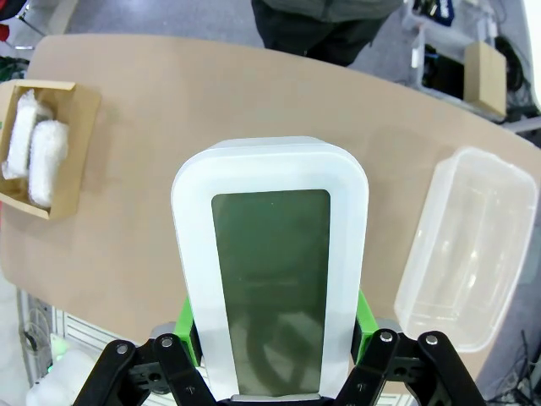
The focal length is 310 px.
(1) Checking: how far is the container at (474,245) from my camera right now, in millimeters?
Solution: It's roughly 509 millimeters from the lens.
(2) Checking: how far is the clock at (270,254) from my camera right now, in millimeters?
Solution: It's roughly 102 millimeters from the lens.
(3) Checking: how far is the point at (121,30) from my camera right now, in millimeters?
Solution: It's roughly 1348 millimeters from the lens.
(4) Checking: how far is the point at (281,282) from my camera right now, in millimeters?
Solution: It's roughly 106 millimeters from the lens.
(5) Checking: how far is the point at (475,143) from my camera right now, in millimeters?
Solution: It's roughly 493 millimeters from the lens.
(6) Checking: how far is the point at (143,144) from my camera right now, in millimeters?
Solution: It's roughly 511 millimeters from the lens.
